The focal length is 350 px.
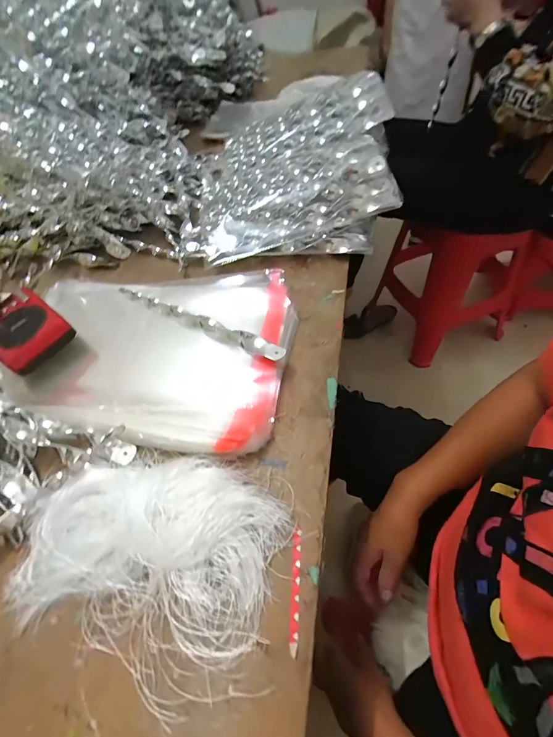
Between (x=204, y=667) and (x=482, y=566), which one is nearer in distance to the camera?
(x=204, y=667)

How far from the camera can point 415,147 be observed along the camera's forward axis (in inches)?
32.97

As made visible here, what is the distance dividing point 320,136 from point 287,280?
0.284 meters

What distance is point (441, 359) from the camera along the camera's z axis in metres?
1.500

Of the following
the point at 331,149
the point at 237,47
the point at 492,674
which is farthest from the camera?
the point at 237,47

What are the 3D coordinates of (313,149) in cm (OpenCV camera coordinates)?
(6.4, -37.6, 59.6)

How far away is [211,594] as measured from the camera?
11.85 inches

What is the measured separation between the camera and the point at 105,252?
62.4cm

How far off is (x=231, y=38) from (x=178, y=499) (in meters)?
1.272

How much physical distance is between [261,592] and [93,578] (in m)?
0.155

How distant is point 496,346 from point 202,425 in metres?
1.480

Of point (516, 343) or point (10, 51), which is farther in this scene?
point (516, 343)

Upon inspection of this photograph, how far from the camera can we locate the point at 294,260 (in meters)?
0.548

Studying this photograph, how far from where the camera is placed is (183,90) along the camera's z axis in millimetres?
911

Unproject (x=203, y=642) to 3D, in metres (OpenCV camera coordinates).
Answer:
(-0.060, 0.223, 0.283)

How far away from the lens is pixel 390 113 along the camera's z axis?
1.932 feet

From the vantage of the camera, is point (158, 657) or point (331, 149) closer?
point (158, 657)

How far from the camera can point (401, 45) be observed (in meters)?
1.558

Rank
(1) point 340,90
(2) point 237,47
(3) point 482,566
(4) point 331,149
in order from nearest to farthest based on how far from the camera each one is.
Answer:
(3) point 482,566, (4) point 331,149, (1) point 340,90, (2) point 237,47

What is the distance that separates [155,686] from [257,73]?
150.9 cm

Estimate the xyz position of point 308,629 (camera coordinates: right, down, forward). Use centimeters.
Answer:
(2.6, 21.1, 28.2)

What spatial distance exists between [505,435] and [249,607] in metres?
0.310

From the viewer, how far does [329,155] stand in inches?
22.22
